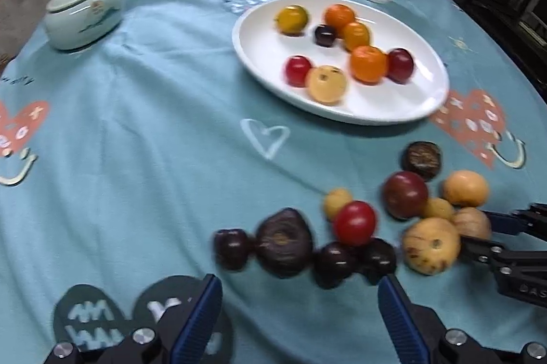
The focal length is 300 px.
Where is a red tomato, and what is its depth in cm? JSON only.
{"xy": [356, 220], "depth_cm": 19.4}
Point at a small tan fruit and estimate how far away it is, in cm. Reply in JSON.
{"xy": [431, 242], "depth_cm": 20.6}
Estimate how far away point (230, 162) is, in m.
0.243
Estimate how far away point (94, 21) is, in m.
0.275
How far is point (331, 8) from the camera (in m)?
0.321
